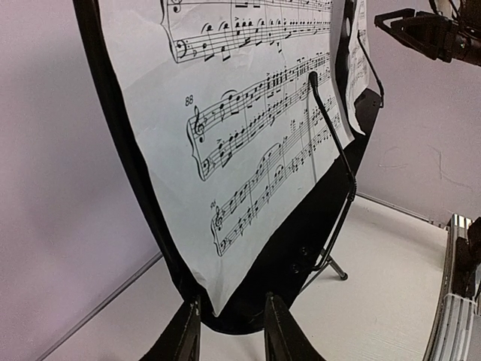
Find any sheet. Give the pixel, then the depth in inches. It may not be in the frame, in which case answer 'absent'. 248,135, 4.4 in
